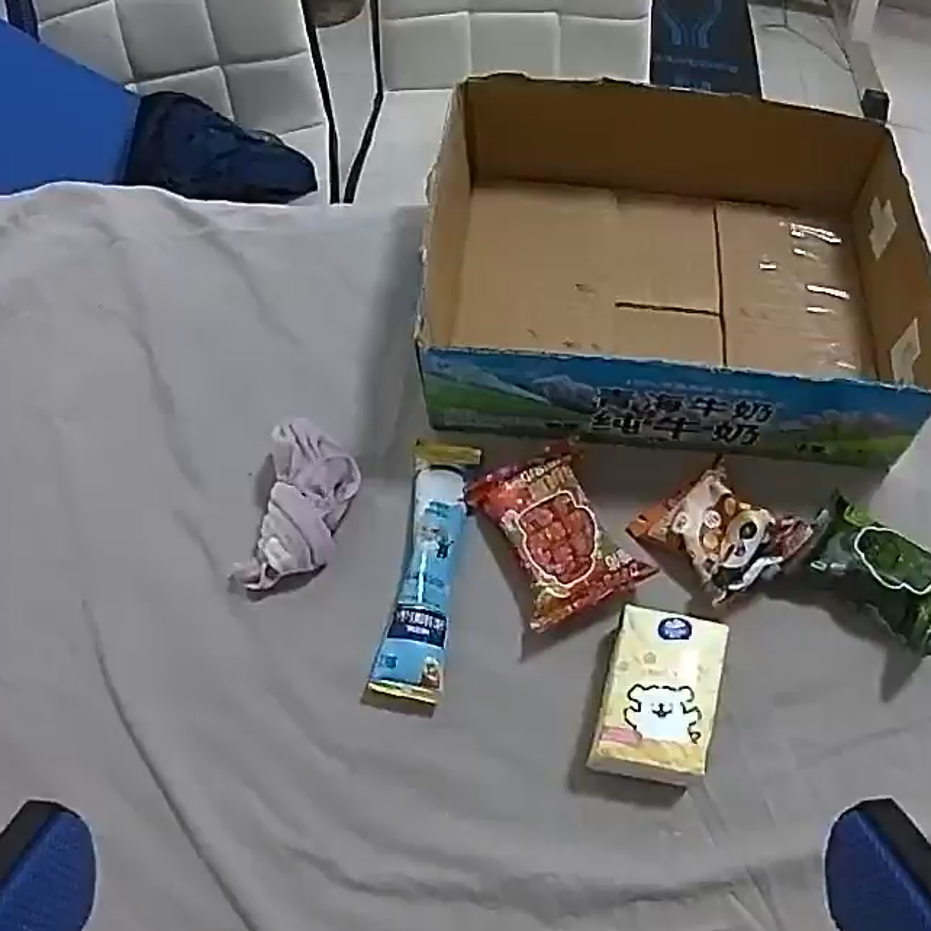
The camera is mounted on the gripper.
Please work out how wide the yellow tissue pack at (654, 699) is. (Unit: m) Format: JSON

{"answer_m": 0.067}

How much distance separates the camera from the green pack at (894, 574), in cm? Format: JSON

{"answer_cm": 50.1}

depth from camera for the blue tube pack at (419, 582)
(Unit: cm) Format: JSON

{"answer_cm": 54.4}

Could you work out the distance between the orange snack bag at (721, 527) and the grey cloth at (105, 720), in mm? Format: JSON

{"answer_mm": 405}

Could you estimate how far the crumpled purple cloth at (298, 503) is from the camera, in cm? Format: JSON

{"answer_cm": 54.8}

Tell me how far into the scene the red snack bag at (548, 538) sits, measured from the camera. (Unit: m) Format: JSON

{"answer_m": 0.544}

